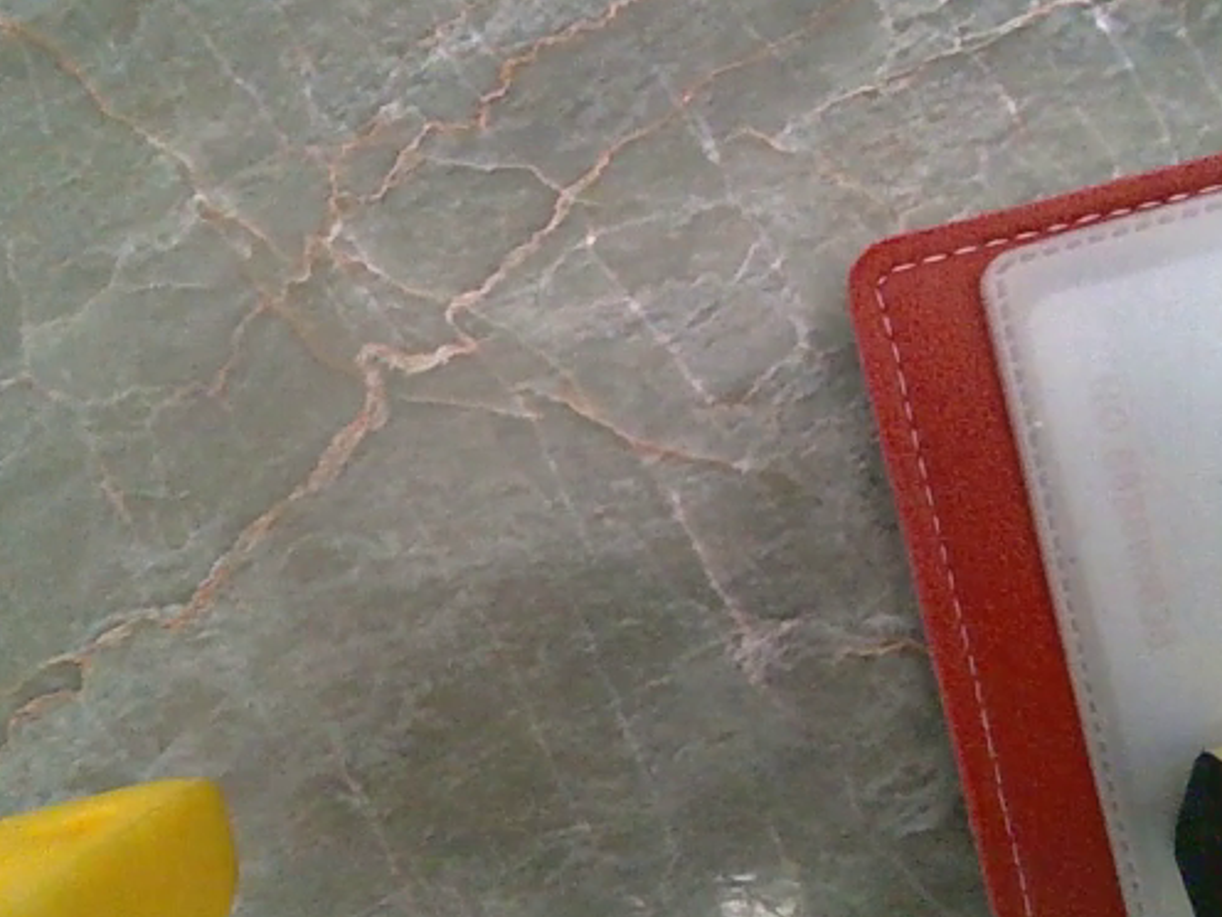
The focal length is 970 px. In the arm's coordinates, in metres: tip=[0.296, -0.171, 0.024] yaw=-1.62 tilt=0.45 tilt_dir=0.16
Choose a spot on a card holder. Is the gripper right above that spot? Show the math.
Card holder: pixel (1033, 730)
Spot straight below the gripper: (717, 751)
Offset right in the picture ≈ 0.033 m
Offset up in the picture ≈ 0.005 m
Picture right, in the arm's axes = (cos(yaw), sin(yaw)) = (cos(-1.62), sin(-1.62)) = (-0.049, -0.999)
Picture up, in the arm's axes = (-sin(yaw), cos(yaw)) = (0.999, -0.049)
Move = offset right × picture right + offset up × picture up = 0.033 × (-0.049, -0.999) + 0.005 × (0.999, -0.049) = (0.003, -0.033) m
Goal = tip + move = (0.296, -0.171) + (0.003, -0.033) = (0.299, -0.204) m
Distance to move = √(0.003² + (-0.033)²) = 0.033 m
Lined up (within 0.02 m)? 0.033 ≥ 0.02, so no
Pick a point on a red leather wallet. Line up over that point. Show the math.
Red leather wallet: pixel (925, 331)
Spot straight below the gripper: (717, 751)
Offset right in the picture ≈ 0.023 m
Offset up in the picture ≈ 0.046 m
Picture right, in the arm's axes = (cos(yaw), sin(yaw)) = (cos(-1.62), sin(-1.62)) = (-0.049, -0.999)
Picture up, in the arm's axes = (-sin(yaw), cos(yaw)) = (0.999, -0.049)
Move = offset right × picture right + offset up × picture up = 0.023 × (-0.049, -0.999) + 0.046 × (0.999, -0.049) = (0.045, -0.025) m
Goal = tip + move = (0.296, -0.171) + (0.045, -0.025) = (0.341, -0.196) m
Distance to move = √(0.045² + (-0.025)²) = 0.051 m
Lined up to begin with (within 0.02 m)? 0.051 ≥ 0.02, so no
